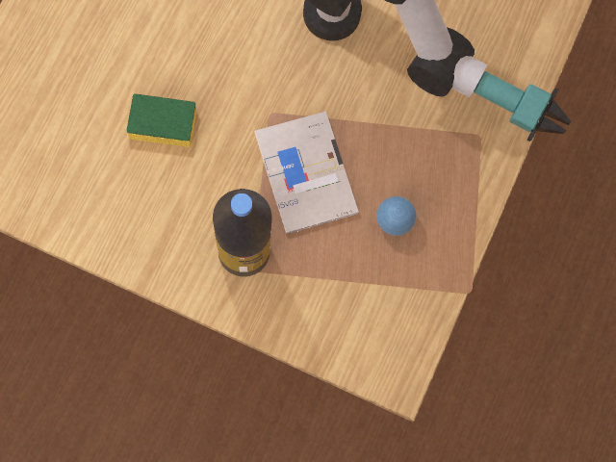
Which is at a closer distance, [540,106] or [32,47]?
[540,106]

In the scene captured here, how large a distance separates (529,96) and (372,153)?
0.948 feet

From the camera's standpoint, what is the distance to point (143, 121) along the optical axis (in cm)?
181.9

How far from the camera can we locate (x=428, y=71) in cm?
172.7

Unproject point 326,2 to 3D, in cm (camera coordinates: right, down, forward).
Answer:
(3.1, -38.1, 178.5)

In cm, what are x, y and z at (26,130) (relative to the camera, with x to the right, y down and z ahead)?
(-48.5, -17.3, 184.7)

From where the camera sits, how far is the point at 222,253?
1690 mm

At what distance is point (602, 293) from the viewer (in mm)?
2484

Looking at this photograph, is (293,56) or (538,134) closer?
(293,56)

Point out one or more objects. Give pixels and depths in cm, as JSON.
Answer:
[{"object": "ball", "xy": [396, 216], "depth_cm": 177.3}, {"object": "book", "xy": [306, 172], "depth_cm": 183.8}]

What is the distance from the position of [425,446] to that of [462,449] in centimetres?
8.2

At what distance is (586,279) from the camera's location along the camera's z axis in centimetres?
249.0

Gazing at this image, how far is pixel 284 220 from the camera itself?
181.6 cm

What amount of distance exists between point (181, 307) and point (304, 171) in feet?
1.023

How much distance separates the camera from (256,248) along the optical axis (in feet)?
5.319

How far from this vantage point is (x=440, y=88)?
175.4cm

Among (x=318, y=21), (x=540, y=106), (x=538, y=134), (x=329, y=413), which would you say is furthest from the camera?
(x=538, y=134)

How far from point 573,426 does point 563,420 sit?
1.01 inches
